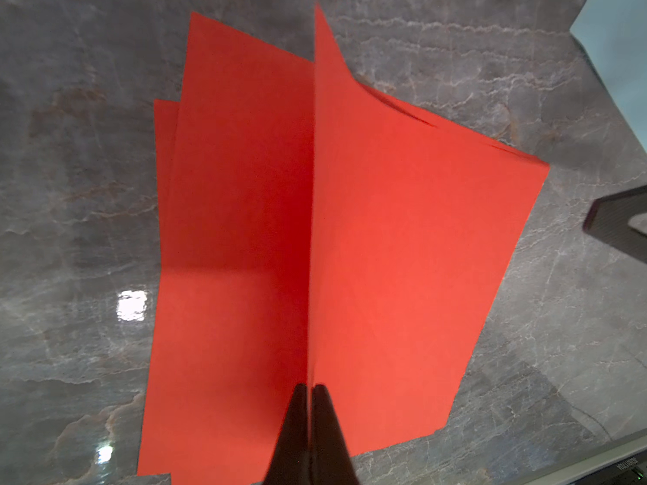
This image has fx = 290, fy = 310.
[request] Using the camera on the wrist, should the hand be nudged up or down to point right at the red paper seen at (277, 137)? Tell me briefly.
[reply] Up in the wrist-cam view.
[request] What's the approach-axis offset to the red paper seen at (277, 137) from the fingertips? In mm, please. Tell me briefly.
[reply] 54 millimeters.
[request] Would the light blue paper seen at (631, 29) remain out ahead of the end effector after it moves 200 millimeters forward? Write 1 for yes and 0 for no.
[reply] 0
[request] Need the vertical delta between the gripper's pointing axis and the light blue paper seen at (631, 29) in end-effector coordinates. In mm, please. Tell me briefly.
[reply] You need 111 millimeters up.
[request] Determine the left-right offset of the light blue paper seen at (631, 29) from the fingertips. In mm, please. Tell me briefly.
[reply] Maybe 173 millimeters to the right.
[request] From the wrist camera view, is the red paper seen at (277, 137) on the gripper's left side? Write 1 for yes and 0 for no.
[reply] 1
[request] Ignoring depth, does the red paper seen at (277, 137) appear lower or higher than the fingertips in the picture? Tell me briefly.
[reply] In the picture, the red paper seen at (277, 137) appears higher than the fingertips.
